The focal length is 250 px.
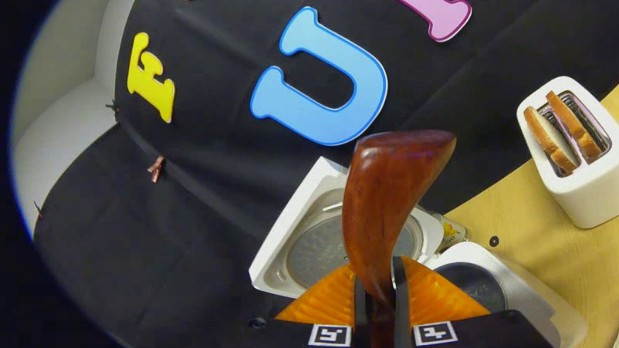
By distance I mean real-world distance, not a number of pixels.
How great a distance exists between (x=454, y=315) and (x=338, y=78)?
50.8 cm

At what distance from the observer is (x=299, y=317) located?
9.0 centimetres

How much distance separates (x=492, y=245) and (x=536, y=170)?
205mm

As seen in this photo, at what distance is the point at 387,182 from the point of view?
78mm

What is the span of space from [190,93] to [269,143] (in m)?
0.316

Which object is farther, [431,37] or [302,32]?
[302,32]

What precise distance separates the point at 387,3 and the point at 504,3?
232 mm

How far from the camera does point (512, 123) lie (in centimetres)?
39.2

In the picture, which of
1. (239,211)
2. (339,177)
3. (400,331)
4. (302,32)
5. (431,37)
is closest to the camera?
(400,331)

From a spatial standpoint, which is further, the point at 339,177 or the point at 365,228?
the point at 339,177

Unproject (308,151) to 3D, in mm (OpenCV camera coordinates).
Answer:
(-4, -66, 654)

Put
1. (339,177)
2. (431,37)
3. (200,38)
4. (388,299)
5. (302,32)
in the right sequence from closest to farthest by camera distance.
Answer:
1. (388,299)
2. (339,177)
3. (431,37)
4. (302,32)
5. (200,38)

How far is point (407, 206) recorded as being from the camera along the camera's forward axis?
3.30 inches

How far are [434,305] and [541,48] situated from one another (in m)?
0.531

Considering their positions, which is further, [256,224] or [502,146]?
[256,224]

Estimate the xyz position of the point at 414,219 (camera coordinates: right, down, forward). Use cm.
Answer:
(12.2, 6.5, 27.3)

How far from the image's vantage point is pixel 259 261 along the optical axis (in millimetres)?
305

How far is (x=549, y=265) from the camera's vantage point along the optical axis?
22.9 cm

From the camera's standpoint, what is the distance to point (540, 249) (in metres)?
0.264

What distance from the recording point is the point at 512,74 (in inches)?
12.52

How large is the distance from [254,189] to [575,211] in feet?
2.580

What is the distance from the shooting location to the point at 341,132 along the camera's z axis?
22.22 inches

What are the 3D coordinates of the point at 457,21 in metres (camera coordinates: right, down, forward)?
(0.250, -0.314, 0.304)
